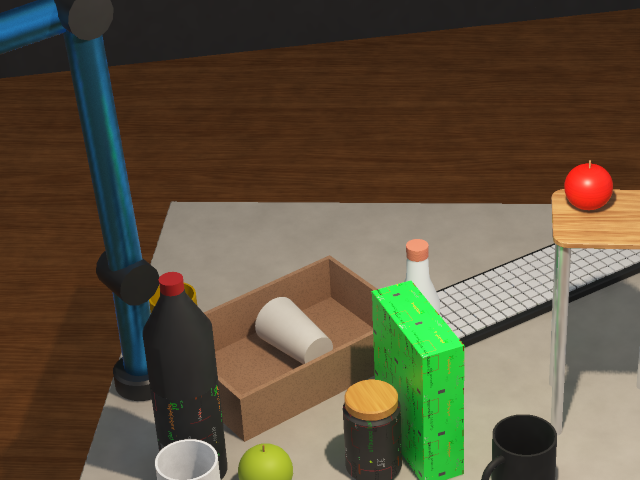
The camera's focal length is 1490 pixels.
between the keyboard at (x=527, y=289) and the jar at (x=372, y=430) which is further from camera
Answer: keyboard
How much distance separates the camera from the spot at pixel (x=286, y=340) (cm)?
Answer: 214
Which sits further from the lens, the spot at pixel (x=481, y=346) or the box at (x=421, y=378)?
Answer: spot at pixel (x=481, y=346)
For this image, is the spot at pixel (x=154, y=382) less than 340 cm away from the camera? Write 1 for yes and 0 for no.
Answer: 1
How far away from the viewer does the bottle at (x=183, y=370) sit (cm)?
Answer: 185
